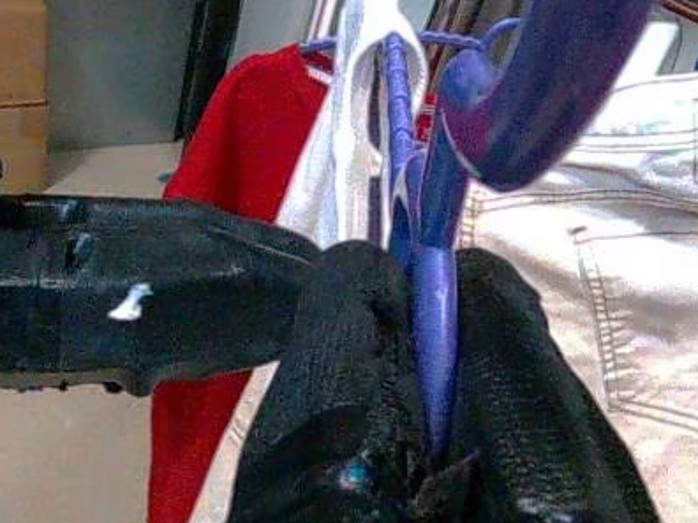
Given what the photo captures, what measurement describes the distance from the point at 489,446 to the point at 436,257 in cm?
2.5

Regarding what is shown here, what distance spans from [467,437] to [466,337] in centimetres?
1.2

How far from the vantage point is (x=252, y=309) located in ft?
0.45

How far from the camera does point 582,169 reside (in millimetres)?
357

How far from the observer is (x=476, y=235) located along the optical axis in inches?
14.83

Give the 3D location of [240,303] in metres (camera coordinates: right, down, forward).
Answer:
(-0.021, 0.008, 0.136)

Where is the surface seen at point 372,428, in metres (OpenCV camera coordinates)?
(0.002, 0.014, 0.063)

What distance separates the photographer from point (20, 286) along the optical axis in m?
0.12

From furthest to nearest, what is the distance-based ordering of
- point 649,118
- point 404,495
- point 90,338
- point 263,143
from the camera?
point 263,143 → point 649,118 → point 90,338 → point 404,495

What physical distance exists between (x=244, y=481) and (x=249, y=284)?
0.07m

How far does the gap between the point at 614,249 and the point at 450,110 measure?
1.097ft

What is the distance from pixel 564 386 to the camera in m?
0.07

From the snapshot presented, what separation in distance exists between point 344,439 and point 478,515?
1.3 cm

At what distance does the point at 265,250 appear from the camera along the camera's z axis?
0.14 m

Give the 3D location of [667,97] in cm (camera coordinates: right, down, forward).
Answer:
(15.1, -7.8, 33.4)

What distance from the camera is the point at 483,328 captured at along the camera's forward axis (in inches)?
2.96

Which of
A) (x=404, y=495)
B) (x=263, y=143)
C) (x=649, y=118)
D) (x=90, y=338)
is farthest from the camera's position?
(x=263, y=143)

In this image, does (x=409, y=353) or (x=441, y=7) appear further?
(x=441, y=7)

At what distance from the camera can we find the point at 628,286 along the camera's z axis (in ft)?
1.23

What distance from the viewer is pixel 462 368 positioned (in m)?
0.07

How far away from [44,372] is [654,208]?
31.7cm

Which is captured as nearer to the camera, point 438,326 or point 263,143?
point 438,326

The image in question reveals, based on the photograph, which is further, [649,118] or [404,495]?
[649,118]
